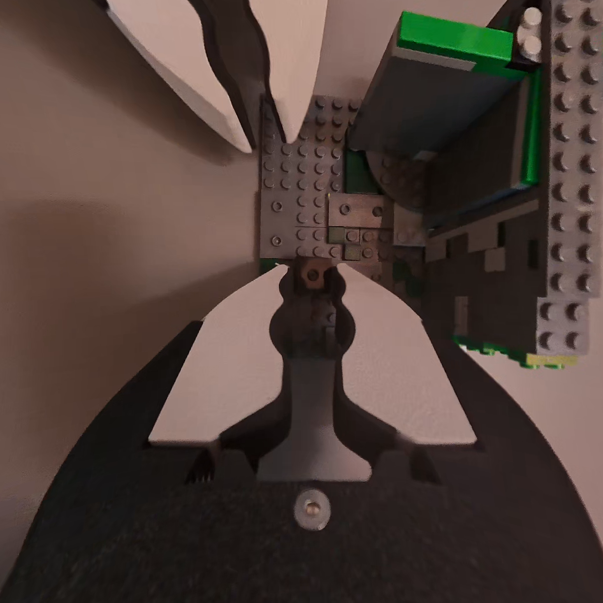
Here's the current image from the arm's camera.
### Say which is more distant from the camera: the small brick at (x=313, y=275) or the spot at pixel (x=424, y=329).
The more distant is the small brick at (x=313, y=275).

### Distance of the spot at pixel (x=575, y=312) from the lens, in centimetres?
It's 8.3 centimetres away.

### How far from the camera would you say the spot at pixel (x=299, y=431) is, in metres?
Approximately 0.158 metres.

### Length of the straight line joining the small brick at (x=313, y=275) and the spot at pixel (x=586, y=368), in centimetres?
Estimated: 15.9 centimetres.

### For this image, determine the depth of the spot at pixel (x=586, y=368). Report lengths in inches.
Somewhere near 6.5 inches.

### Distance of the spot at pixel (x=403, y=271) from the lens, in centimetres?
Close to 15.4 centimetres.

